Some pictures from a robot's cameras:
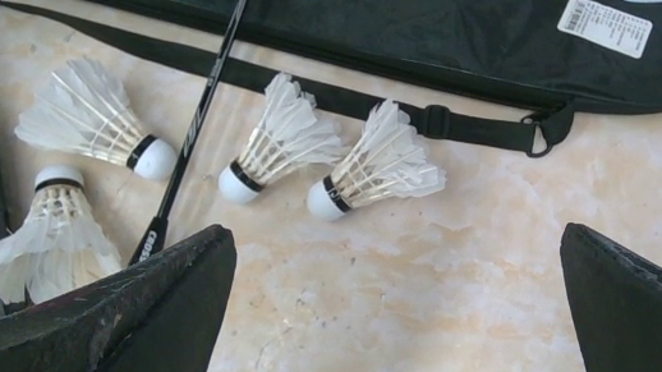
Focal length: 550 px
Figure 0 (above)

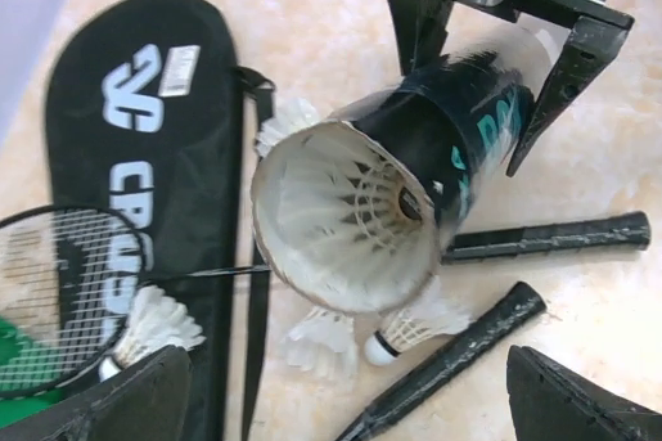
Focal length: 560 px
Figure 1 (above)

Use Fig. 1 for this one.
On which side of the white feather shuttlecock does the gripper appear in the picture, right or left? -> left
